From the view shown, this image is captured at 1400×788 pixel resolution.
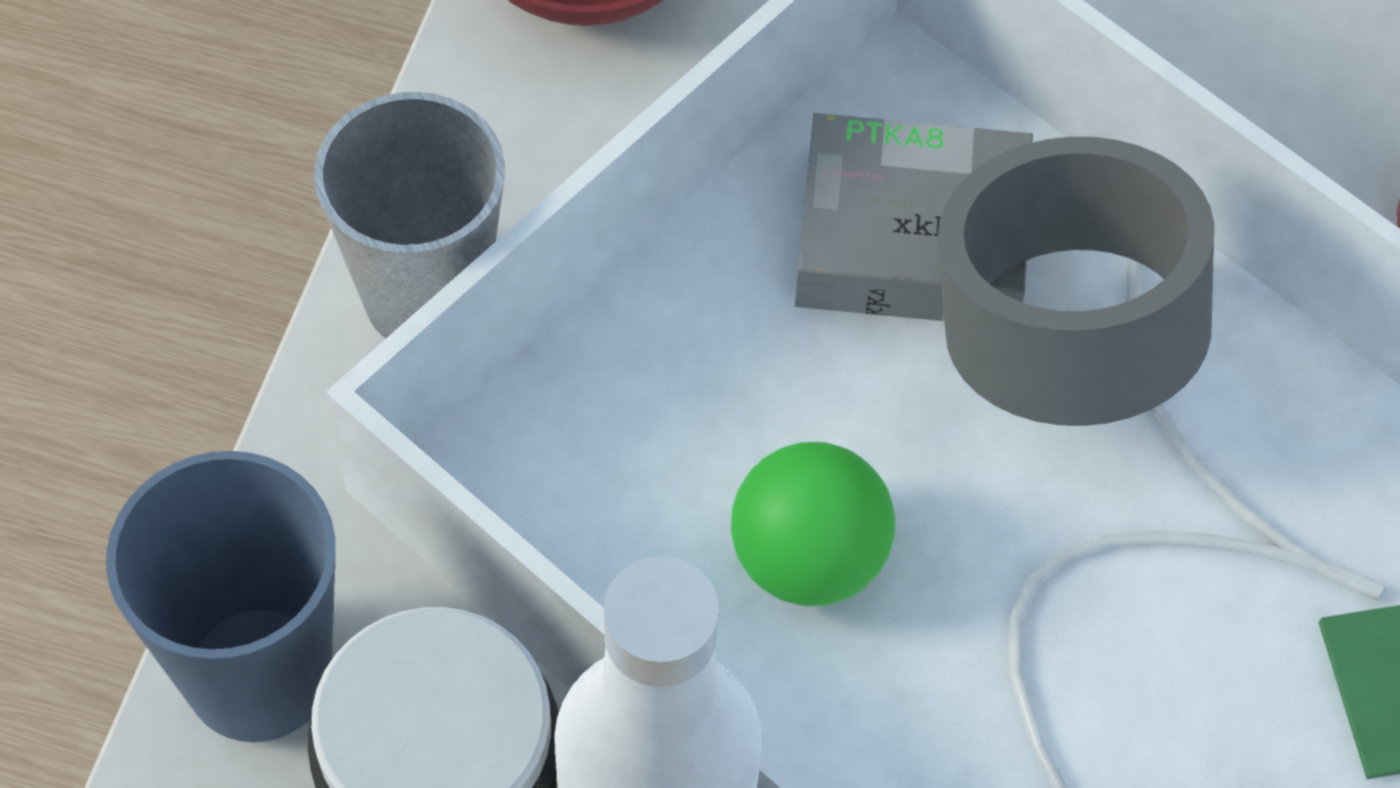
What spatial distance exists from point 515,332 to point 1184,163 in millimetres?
253

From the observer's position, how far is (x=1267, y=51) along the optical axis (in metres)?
1.098

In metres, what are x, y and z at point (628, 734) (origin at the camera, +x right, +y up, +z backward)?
(-0.020, -0.094, -0.770)

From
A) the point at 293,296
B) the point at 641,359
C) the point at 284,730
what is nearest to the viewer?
the point at 284,730

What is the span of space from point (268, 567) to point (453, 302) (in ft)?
0.359

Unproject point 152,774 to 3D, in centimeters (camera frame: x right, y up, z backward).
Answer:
(-18.5, -12.9, -94.7)

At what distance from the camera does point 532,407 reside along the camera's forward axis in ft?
3.325

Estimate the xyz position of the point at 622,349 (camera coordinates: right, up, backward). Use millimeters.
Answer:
(-28, 16, -1026)

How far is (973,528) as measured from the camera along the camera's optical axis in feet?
3.262

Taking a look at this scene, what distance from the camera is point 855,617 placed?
977 mm

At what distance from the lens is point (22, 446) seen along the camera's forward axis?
1.718m

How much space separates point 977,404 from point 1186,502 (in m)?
0.083

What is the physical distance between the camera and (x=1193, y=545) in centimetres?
99.0

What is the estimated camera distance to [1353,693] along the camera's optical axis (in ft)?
3.157

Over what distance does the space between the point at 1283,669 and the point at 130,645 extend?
0.875 meters

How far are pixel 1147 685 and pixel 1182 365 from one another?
11.2 centimetres

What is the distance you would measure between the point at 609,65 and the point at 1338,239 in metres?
0.289

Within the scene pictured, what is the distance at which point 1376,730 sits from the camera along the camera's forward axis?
956 millimetres

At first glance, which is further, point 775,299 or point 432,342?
point 775,299

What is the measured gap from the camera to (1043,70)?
1054 mm

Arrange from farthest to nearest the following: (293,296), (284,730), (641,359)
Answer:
(293,296)
(641,359)
(284,730)

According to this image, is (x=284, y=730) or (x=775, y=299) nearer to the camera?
(x=284, y=730)
